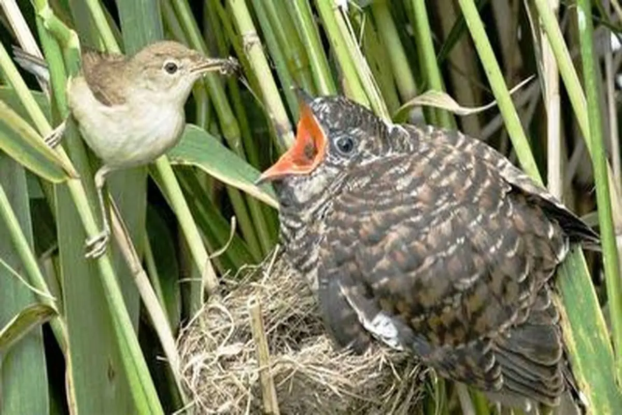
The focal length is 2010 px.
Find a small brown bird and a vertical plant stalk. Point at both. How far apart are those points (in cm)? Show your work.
Small brown bird: pixel (130, 106), depth ≈ 96.0 cm
Vertical plant stalk: pixel (149, 300), depth ≈ 98.7 cm
Offset across the image ≈ 9.4 cm
Depth offset = 98.7 − 96.0 = 2.7 cm
Distance = √(offset across the image² + depth offset²) = √(9.4² + 2.7²) = 9.8 cm
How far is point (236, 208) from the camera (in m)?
1.143
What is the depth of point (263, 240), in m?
1.148
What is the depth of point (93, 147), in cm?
93.9
